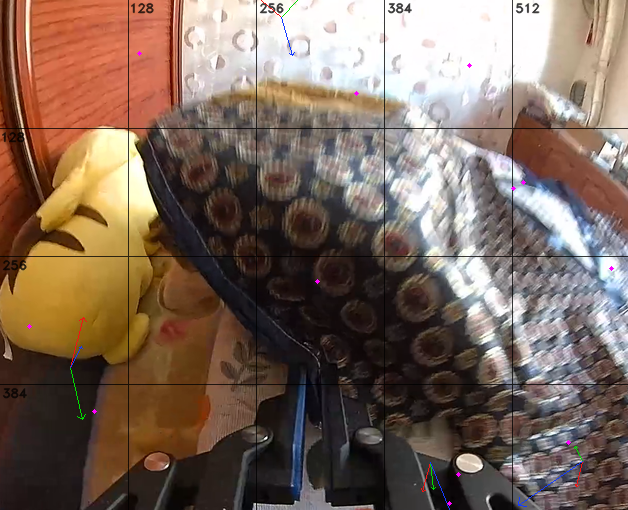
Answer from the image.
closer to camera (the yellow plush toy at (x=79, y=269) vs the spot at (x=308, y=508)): spot at (x=308, y=508)
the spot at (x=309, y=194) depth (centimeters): 10.2
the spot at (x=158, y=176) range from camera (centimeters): 10.7
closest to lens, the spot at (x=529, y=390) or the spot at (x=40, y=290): spot at (x=529, y=390)
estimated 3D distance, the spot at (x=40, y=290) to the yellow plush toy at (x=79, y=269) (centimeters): 5.4
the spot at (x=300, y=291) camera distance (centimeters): 10.5
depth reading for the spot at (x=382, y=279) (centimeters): 10.1
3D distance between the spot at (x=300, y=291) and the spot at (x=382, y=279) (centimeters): 2.7
